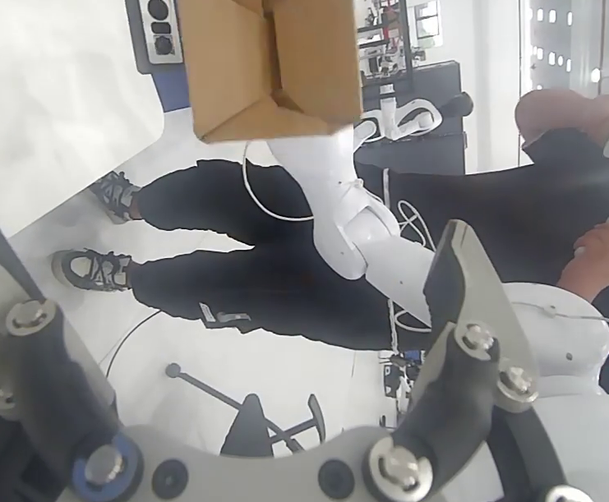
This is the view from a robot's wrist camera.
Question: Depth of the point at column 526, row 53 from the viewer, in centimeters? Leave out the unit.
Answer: 631.7

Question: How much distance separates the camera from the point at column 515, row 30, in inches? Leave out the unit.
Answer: 245.7

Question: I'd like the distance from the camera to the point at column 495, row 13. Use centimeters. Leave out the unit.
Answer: 620.4

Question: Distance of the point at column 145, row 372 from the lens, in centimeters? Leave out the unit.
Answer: 158.6

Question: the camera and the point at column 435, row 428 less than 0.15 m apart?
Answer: yes

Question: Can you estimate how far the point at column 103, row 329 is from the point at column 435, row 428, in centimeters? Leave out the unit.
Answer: 152.2

